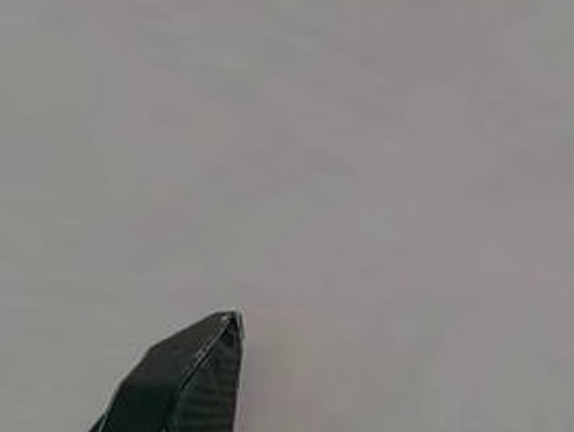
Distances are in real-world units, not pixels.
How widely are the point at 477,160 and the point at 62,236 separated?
7.0cm

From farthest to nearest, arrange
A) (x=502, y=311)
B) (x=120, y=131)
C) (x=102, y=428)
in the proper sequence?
(x=120, y=131), (x=502, y=311), (x=102, y=428)

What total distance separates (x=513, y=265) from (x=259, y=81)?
0.064m

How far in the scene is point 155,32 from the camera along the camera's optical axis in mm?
176

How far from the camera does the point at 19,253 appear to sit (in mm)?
134

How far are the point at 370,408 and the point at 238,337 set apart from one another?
0.020 m

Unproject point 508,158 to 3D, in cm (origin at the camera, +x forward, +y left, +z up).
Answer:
(14.6, -4.0, 1.0)

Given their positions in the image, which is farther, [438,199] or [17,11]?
[17,11]

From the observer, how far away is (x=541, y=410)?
10.9cm

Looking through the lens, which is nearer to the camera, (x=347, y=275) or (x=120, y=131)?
(x=347, y=275)

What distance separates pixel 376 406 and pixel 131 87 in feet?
0.269

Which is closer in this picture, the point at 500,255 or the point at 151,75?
the point at 500,255

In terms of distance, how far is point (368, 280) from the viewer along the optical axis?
12.6 cm

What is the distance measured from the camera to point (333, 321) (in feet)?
0.397

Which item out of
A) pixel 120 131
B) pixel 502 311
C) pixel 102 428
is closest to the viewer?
pixel 102 428

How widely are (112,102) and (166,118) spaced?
1.1cm

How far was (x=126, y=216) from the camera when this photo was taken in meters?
0.138

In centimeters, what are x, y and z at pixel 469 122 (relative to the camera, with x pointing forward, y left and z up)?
(15.4, -3.4, 1.7)

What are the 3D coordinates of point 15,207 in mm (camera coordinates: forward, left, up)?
(141, 43, 1)

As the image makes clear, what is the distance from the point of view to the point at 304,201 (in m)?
0.139

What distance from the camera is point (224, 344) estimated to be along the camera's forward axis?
0.107 m

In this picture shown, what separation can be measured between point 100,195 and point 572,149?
0.272 ft

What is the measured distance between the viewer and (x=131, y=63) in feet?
0.553
